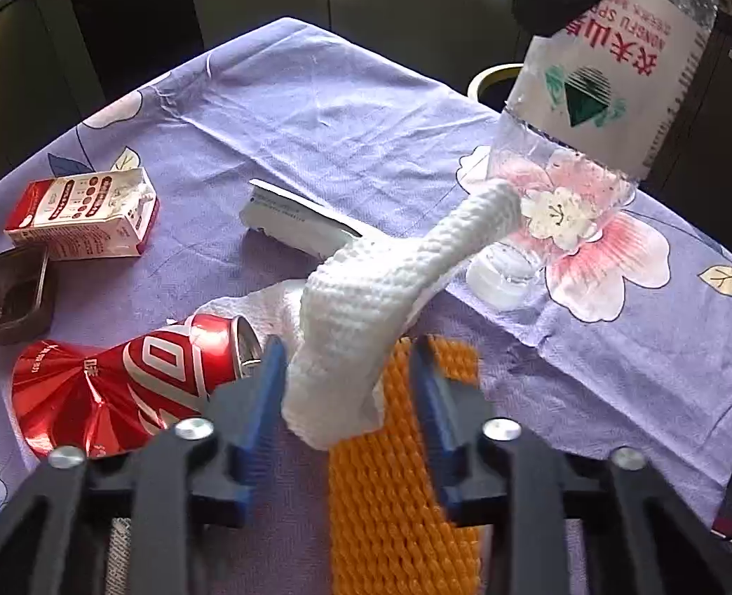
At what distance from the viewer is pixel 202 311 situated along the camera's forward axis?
226 mm

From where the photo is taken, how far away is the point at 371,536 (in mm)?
149

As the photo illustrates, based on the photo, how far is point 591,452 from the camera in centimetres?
18.5

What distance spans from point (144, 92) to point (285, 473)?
35.4 cm

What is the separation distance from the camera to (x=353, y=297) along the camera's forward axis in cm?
12.6

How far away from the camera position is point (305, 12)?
792 mm

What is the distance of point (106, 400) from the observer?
137 millimetres

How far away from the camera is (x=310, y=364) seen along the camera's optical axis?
13.5cm

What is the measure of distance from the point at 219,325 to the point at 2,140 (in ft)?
5.721

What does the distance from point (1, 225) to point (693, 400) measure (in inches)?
20.51

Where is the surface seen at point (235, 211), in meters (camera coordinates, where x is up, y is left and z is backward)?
(0.057, 0.088, -0.277)

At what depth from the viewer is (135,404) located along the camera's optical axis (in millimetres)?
137

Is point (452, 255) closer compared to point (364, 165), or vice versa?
point (452, 255)

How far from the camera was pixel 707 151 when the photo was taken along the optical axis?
663mm

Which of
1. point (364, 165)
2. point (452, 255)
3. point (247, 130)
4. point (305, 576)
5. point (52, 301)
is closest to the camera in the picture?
point (452, 255)

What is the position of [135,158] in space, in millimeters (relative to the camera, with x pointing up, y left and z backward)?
(113, 196, -316)

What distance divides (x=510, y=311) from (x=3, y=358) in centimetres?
32.1

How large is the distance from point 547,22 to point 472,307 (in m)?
0.155

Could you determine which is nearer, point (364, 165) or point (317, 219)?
point (317, 219)

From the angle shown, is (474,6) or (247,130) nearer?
(247,130)

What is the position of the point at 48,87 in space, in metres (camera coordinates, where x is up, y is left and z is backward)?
(0.802, 1.279, -1.230)

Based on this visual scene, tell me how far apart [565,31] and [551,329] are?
157 millimetres

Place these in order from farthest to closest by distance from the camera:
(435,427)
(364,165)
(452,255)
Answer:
(364,165) > (452,255) > (435,427)
